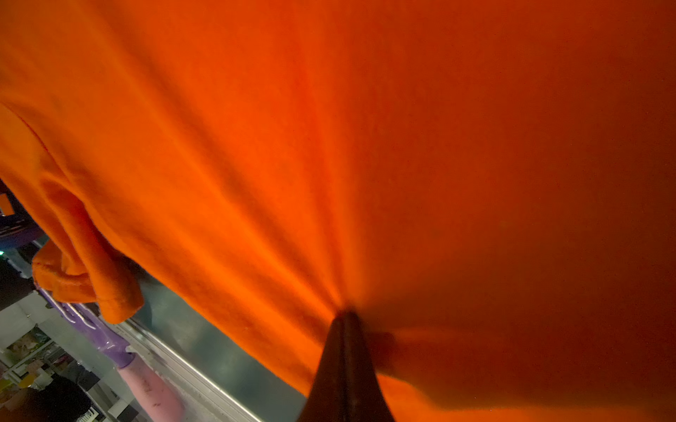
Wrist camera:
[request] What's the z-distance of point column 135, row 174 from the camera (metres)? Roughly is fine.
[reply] About 0.10 metres
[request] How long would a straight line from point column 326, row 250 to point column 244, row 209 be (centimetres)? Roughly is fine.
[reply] About 3 centimetres
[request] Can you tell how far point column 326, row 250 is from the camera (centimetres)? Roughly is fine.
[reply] About 9 centimetres
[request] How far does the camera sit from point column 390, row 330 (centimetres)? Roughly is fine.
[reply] About 9 centimetres
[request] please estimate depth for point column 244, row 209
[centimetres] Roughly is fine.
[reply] About 8 centimetres
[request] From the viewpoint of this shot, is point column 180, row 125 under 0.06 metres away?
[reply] No
